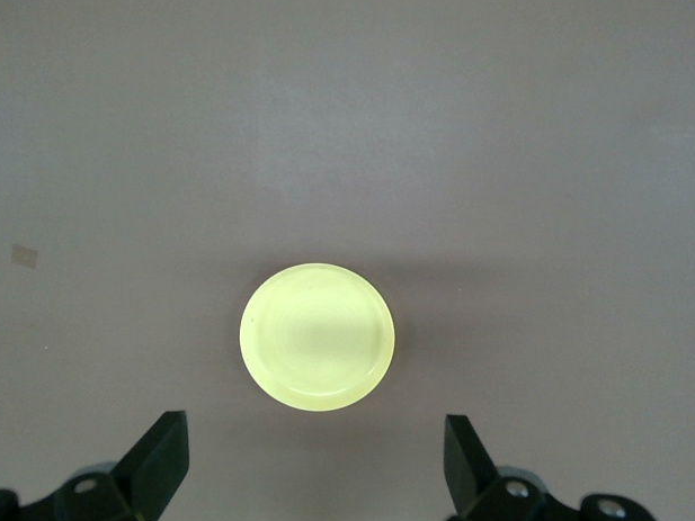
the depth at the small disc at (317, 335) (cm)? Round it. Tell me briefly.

Depth: 53 centimeters.

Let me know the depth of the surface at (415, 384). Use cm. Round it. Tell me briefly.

The depth is 55 centimeters.

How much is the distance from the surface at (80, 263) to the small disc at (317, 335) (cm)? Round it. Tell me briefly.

It's about 30 centimeters.

